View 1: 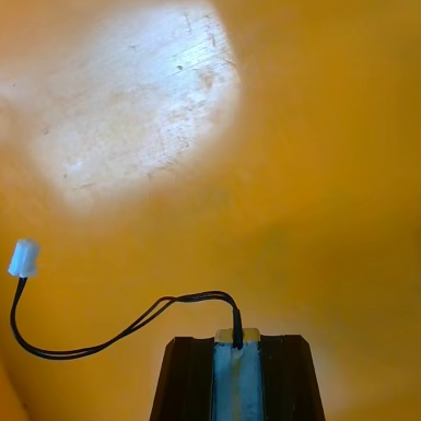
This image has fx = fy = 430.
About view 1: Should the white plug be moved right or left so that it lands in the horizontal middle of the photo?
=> Right.
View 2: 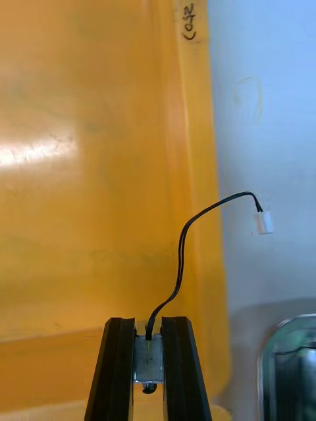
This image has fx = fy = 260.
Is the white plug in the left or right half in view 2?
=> Right.
